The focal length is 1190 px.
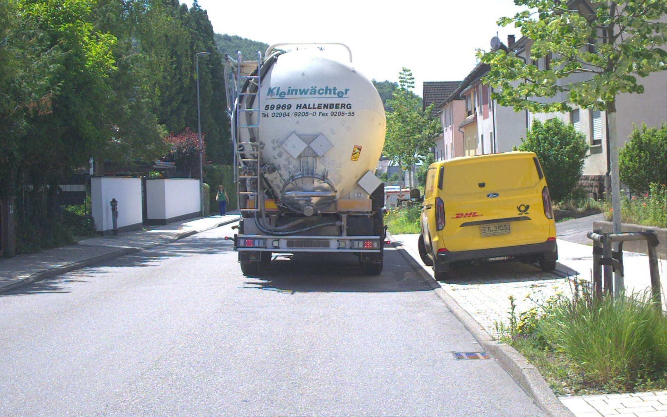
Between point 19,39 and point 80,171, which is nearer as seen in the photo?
point 19,39

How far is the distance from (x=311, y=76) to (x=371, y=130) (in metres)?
1.26

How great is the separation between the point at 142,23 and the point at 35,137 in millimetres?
11143

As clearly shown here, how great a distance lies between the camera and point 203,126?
2765 inches

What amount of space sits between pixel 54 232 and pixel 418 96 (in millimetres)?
15176

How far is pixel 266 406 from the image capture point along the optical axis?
27.5 ft

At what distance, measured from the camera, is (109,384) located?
29.8ft

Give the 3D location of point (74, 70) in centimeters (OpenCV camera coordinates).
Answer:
(-517, -268, 2402)

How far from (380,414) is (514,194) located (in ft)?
35.1

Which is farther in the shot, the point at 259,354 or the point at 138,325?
the point at 138,325

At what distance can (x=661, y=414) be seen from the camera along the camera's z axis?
304 inches

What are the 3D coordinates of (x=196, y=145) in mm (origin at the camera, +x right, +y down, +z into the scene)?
(-6802, -2926, 60053)

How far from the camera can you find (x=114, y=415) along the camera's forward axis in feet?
26.3

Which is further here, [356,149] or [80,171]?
[80,171]

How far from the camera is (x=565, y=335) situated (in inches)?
394

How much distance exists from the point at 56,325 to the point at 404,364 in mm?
4767

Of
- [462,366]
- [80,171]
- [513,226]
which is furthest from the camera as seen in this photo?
[80,171]

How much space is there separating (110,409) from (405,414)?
2.05m

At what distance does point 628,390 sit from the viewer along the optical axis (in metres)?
8.42

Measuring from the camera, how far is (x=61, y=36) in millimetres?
26079

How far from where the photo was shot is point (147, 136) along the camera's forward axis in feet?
153

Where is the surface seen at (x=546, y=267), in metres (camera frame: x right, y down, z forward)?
(3.68, 1.07, 20.41)

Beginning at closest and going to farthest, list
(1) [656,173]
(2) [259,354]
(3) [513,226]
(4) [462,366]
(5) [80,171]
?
(4) [462,366]
(2) [259,354]
(3) [513,226]
(1) [656,173]
(5) [80,171]
